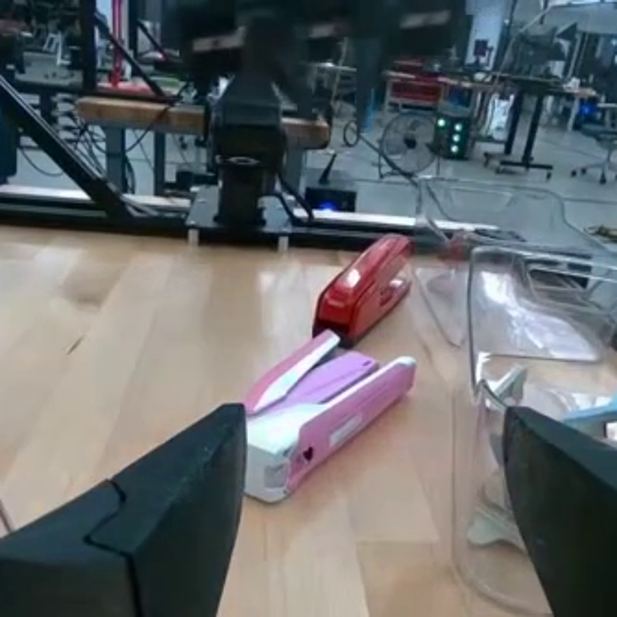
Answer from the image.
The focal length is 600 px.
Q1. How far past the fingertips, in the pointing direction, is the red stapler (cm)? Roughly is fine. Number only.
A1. 40

